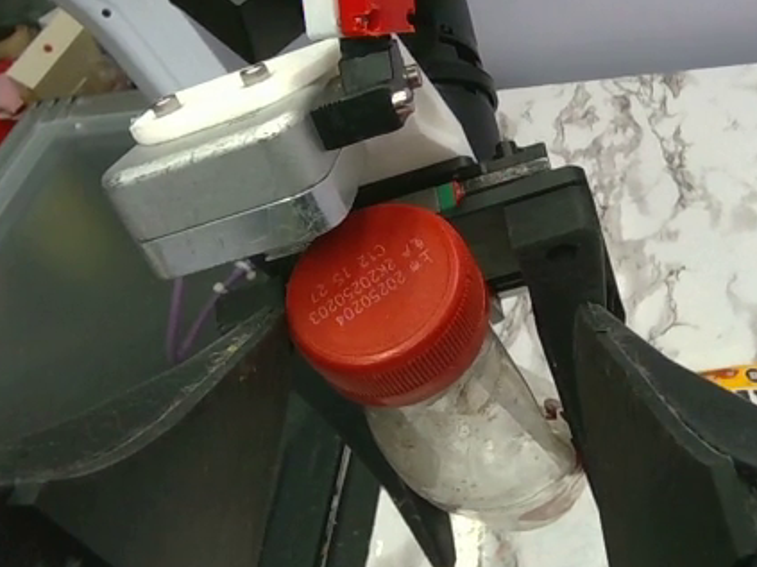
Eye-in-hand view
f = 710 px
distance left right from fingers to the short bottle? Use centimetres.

left: 0.8 centimeters

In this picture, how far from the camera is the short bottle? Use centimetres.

13.6 centimeters

